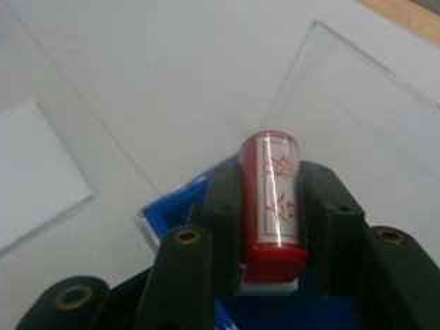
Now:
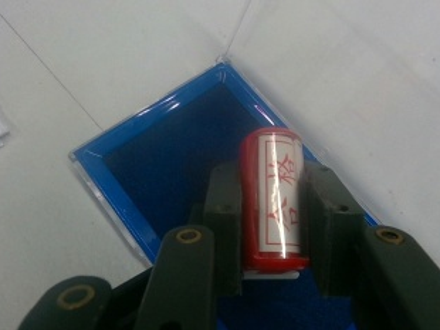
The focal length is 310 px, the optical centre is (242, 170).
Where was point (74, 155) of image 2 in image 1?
[141, 212]
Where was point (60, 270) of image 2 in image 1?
hidden
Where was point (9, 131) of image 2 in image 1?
[93, 194]
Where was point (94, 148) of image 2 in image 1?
[157, 207]
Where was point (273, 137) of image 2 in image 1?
moved
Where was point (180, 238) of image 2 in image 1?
on the gripper
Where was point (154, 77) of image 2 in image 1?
[200, 155]
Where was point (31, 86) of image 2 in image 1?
[111, 161]
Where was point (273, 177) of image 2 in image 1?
moved
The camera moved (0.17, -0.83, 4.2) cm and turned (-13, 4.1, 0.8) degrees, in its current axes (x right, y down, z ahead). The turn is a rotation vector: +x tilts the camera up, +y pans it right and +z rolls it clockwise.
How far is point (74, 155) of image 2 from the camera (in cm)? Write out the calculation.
In image 1: (141, 212)
Lens distortion: small
Without the rotation = (141, 212) rotated by (13, -4.1, -0.8) degrees = (117, 143)
Parallax in x = 117 - 74 = 43 px
Pixels from centre = 117 - 242 = -125 px
Depth = (focal length · move right - pixels from centre · move ahead) / parallax = (310 · 0.17 - (-125) · 4.2) / 43 = (52.7 - (-525)) / 43 = 577.7 / 43 = 13.4 cm
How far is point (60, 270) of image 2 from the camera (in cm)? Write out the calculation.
In image 1: hidden, so can't triangulate
Depth ≈ 12.8 cm
